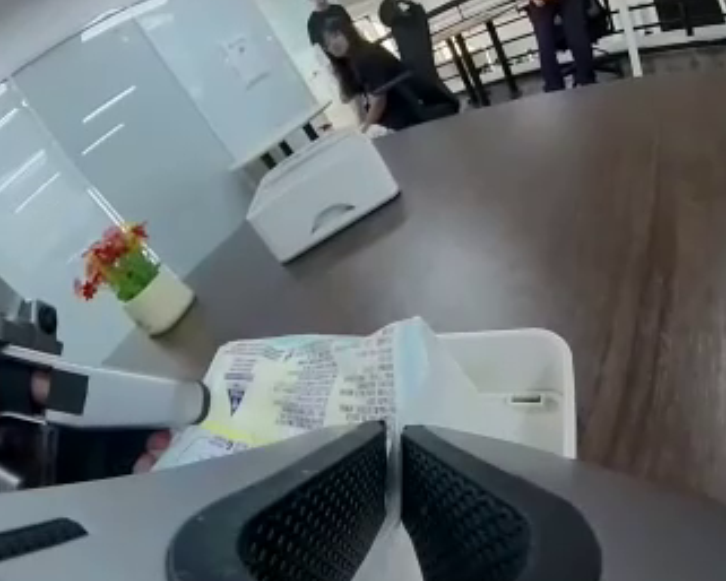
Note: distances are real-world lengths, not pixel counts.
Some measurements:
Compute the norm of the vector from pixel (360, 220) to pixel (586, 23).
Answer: Approximately 96.2in.
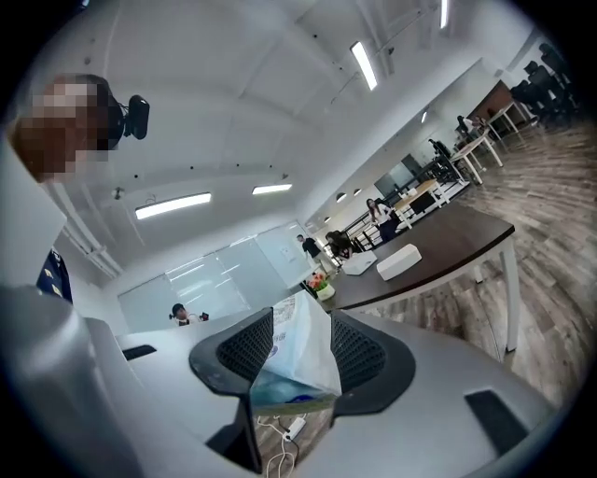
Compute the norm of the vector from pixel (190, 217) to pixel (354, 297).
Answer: Approximately 146.6in.
